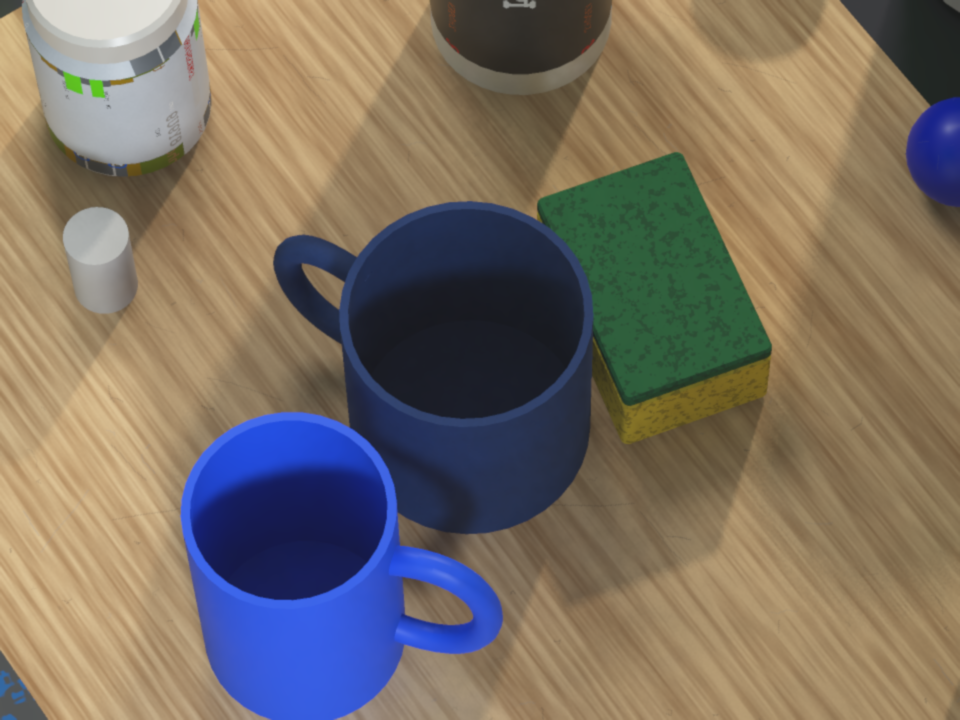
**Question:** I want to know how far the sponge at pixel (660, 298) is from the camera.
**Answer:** 1.40 m

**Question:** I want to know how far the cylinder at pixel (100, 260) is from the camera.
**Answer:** 1.41 m

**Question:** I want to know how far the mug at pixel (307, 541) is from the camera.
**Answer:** 1.39 m

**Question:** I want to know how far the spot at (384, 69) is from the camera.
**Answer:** 1.48 m

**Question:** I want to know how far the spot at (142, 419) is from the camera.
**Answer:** 1.42 m

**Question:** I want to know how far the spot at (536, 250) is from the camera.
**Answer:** 1.37 m

